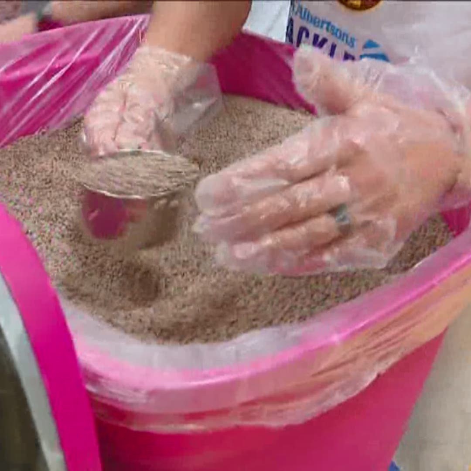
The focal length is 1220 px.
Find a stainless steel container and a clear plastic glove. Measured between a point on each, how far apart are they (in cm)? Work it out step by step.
Stainless steel container: at (134, 212), depth ≈ 100.7 cm
Clear plastic glove: at (343, 171), depth ≈ 92.8 cm
Offset in the image plane ≈ 16.4 cm
Depth offset = 100.7 − 92.8 = 7.9 cm
Straight-line distance = √(offset in the image plane² + depth offset²) = √(16.4² + 7.9²) = 18.2 cm
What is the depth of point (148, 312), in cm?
101.9
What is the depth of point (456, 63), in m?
0.912
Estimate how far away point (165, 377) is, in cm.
85.7
